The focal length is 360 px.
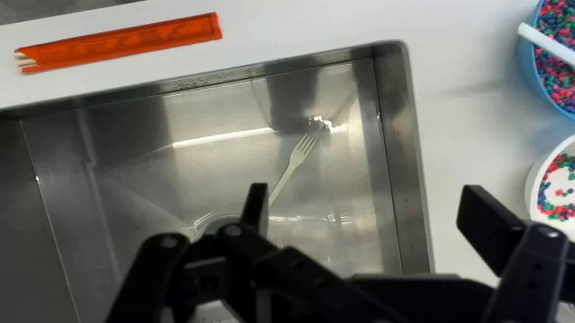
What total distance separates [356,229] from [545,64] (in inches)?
14.13

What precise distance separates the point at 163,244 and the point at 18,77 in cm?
41.6

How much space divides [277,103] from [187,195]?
21.5 centimetres

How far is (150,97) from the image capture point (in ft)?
1.863

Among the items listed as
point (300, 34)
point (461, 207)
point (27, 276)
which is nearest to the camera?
point (461, 207)

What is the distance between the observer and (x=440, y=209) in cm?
42.3

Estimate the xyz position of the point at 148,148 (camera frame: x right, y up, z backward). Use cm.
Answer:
(-22.5, 2.1, -58.2)

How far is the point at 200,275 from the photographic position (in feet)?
0.367

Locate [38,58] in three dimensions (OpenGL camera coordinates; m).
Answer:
(-0.275, 0.114, -0.402)

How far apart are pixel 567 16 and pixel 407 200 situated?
27.1 centimetres

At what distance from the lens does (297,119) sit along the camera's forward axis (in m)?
0.571

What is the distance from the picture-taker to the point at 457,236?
1.407ft

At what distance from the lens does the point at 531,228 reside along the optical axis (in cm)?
11.8

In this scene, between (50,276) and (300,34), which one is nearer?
(300,34)

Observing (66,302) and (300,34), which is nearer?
(300,34)

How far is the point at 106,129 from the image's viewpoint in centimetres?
57.8

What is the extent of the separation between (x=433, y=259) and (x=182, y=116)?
1.382 feet

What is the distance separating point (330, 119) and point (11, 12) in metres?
0.606

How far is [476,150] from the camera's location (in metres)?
0.412

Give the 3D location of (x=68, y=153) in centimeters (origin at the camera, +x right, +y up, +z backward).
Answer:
(-35.5, 1.3, -58.5)

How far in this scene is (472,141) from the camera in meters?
0.411

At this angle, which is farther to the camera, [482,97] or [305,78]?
[305,78]

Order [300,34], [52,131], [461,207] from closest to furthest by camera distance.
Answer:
1. [461,207]
2. [300,34]
3. [52,131]
